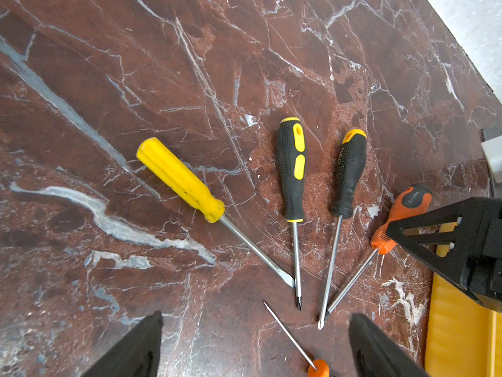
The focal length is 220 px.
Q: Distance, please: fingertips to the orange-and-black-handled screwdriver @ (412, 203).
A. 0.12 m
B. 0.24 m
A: B
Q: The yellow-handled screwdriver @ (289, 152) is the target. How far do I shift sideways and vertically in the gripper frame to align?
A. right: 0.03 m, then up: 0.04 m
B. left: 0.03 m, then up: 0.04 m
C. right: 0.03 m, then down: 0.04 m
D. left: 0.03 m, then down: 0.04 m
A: A
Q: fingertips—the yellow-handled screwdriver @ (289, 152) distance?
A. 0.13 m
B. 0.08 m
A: A
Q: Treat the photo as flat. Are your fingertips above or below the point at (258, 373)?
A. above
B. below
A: A
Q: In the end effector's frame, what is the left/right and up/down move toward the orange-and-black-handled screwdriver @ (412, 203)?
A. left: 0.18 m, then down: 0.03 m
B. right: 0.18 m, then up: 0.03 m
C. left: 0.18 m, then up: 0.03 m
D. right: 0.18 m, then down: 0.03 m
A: D
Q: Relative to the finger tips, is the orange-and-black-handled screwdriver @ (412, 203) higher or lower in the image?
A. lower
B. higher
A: B
